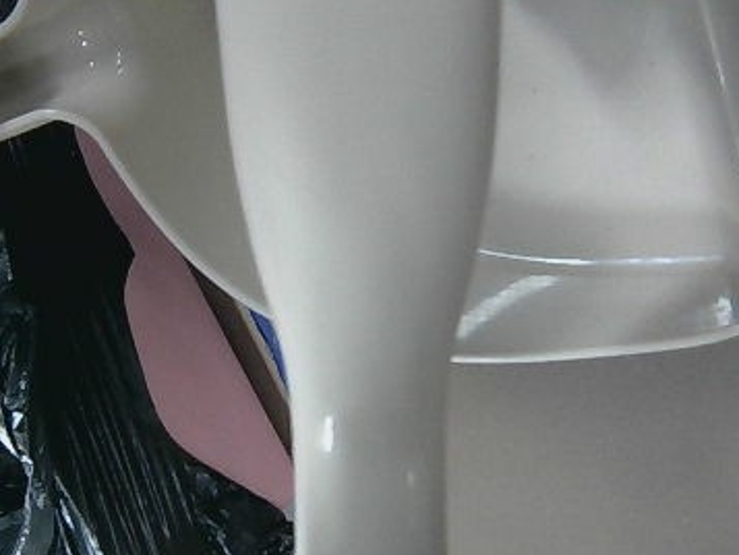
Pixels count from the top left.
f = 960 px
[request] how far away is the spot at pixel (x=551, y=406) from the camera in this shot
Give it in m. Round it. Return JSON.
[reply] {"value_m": 0.31}
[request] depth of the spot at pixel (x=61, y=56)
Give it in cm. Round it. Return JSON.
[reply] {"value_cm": 26}
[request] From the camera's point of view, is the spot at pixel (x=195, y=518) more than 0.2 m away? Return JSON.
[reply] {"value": true}
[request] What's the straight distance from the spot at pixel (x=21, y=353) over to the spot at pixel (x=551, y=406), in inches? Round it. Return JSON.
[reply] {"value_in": 7}
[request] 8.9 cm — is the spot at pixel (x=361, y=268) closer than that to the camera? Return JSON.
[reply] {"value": false}
